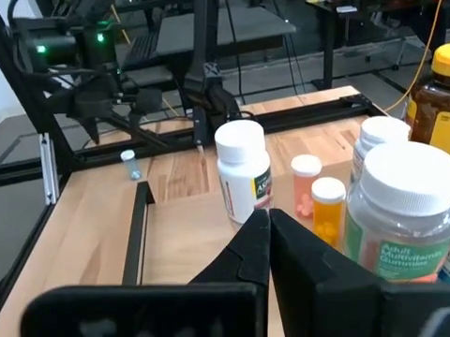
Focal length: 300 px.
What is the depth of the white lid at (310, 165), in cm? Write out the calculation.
Real span ≈ 2.7 cm
Opposite edges: (291, 165), (322, 165)
Span in the image = 322 − 291 = 31 px
Depth = focal length × real span ÷ span in the image = 300 × 2.7 ÷ 31 = 26.1 cm
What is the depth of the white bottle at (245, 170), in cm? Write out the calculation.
Real span ≈ 4.5 cm
Opposite edges: (220, 175), (269, 167)
Span in the image = √((269 − 220)² + (175 − 167)²) = 50 px
Depth = focal length × real span ÷ span in the image = 300 × 4.5 ÷ 50 = 27.0 cm
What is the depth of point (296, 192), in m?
0.292
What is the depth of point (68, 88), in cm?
47.7
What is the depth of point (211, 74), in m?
0.646
